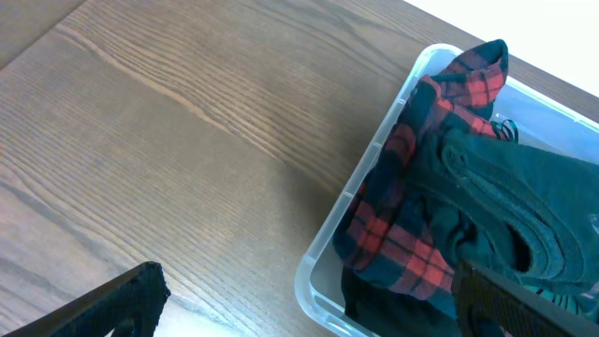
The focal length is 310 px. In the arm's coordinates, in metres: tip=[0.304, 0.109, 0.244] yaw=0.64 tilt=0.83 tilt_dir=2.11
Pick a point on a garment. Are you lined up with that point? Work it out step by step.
Garment: at (389, 313)
Spot straight below the gripper: (273, 283)
Offset right in the picture ~ 0.094 m
Offset up in the picture ~ -0.023 m
Picture right, in the arm's axes = (cos(yaw), sin(yaw)) = (cos(0.64), sin(0.64)) = (0.802, 0.597)
Picture up, in the arm's axes = (-sin(yaw), cos(yaw)) = (-0.597, 0.802)
Move = offset right * picture right + offset up * picture up = 0.094 * (0.802, 0.597) + (-0.023) * (-0.597, 0.802) = (0.089, 0.038) m
Goal = tip + move = (0.304, 0.109) + (0.089, 0.038) = (0.393, 0.147) m
Distance to move = sqrt(0.089**2 + 0.038**2) = 0.097 m
Lined up (within 0.02 m)? 0.097 >= 0.02, so no
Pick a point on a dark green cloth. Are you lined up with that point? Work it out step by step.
Dark green cloth: at (510, 192)
Spot straight below the gripper: (273, 283)
Offset right in the picture ~ 0.159 m
Offset up in the picture ~ 0.061 m
Picture right, in the arm's axes = (cos(yaw), sin(yaw)) = (cos(0.64), sin(0.64)) = (0.802, 0.597)
Picture up, in the arm's axes = (-sin(yaw), cos(yaw)) = (-0.597, 0.802)
Move = offset right * picture right + offset up * picture up = 0.159 * (0.802, 0.597) + 0.061 * (-0.597, 0.802) = (0.091, 0.144) m
Goal = tip + move = (0.304, 0.109) + (0.091, 0.144) = (0.395, 0.253) m
Distance to move = sqrt(0.091**2 + 0.144**2) = 0.170 m
Lined up (within 0.02 m)? 0.170 >= 0.02, so no
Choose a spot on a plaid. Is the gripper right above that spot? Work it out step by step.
Plaid: at (384, 243)
Spot straight below the gripper: (273, 283)
Offset right in the picture ~ 0.082 m
Offset up in the picture ~ 0.030 m
Picture right, in the arm's axes = (cos(yaw), sin(yaw)) = (cos(0.64), sin(0.64)) = (0.802, 0.597)
Picture up, in the arm's axes = (-sin(yaw), cos(yaw)) = (-0.597, 0.802)
Move = offset right * picture right + offset up * picture up = 0.082 * (0.802, 0.597) + 0.030 * (-0.597, 0.802) = (0.048, 0.073) m
Goal = tip + move = (0.304, 0.109) + (0.048, 0.073) = (0.352, 0.182) m
Distance to move = sqrt(0.048**2 + 0.073**2) = 0.087 m
Lined up (within 0.02 m)? 0.087 >= 0.02, so no
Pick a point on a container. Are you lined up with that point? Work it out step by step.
Container: at (556, 130)
Spot straight below the gripper: (273, 283)
Offset right in the picture ~ 0.264 m
Offset up in the picture ~ 0.142 m
Picture right, in the arm's axes = (cos(yaw), sin(yaw)) = (cos(0.64), sin(0.64)) = (0.802, 0.597)
Picture up, in the arm's axes = (-sin(yaw), cos(yaw)) = (-0.597, 0.802)
Move = offset right * picture right + offset up * picture up = 0.264 * (0.802, 0.597) + 0.142 * (-0.597, 0.802) = (0.127, 0.271) m
Goal = tip + move = (0.304, 0.109) + (0.127, 0.271) = (0.431, 0.380) m
Distance to move = sqrt(0.127**2 + 0.271**2) = 0.299 m
Lined up (within 0.02 m)? 0.299 >= 0.02, so no
